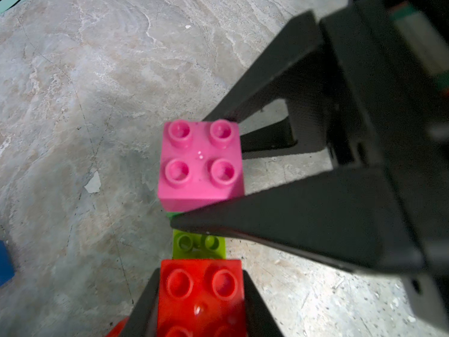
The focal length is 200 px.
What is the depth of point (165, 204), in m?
0.082
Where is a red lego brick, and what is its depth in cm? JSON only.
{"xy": [200, 298], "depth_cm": 7.6}
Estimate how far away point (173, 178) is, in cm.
7.8
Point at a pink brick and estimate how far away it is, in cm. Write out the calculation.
Pixel: (200, 165)
Edges: (200, 121), (200, 207)
Size in pixels = 207 - 121 = 86 px
Actual size ≈ 3.3 cm
Distance from the camera = focal length · actual size / size in pixels = 200 · 3.3 / 86 = 7.7 cm
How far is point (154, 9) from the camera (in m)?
0.312
